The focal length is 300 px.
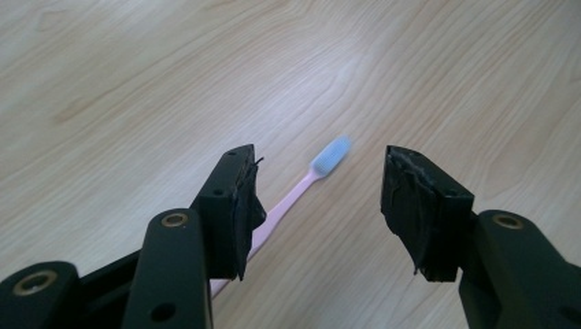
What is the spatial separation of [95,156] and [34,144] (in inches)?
1.30

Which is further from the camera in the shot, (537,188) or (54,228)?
(537,188)

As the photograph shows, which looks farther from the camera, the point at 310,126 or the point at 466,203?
the point at 310,126

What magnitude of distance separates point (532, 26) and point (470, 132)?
0.374ft

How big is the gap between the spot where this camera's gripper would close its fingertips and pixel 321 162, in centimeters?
6.7

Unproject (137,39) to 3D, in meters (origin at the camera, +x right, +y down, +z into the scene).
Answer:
(-0.098, -0.080, 0.189)

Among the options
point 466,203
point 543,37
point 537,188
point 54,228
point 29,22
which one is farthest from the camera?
point 543,37

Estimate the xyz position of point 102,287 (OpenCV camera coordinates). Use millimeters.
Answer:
(-43, 28, 68)

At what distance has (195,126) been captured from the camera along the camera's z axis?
0.595 ft

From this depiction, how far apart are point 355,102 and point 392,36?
62 millimetres

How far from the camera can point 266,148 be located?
0.184 meters

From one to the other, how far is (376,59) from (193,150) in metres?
0.139

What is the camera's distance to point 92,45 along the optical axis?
18.4 cm

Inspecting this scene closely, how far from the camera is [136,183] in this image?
0.555 feet

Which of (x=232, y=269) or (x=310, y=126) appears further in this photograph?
(x=310, y=126)

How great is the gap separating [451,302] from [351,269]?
0.212 feet

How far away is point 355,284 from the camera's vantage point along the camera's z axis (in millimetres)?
172

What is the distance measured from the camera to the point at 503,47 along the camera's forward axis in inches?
8.93

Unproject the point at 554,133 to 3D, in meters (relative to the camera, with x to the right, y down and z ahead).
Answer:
(0.192, -0.023, 0.215)

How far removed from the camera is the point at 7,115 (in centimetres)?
16.8

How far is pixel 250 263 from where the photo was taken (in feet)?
0.549

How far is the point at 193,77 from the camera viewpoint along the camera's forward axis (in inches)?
7.41

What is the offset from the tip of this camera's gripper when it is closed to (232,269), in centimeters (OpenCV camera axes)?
(-2.6, 2.6, -3.1)

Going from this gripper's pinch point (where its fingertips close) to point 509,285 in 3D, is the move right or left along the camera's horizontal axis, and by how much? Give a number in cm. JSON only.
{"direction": "right", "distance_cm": 3.2}

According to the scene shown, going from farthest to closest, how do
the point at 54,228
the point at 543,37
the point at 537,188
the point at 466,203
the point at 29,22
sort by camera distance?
the point at 543,37
the point at 537,188
the point at 29,22
the point at 54,228
the point at 466,203

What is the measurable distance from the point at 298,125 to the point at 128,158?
10.3 centimetres

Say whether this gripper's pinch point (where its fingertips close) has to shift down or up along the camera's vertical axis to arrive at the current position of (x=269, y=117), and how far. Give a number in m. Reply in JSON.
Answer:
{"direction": "up", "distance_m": 0.032}
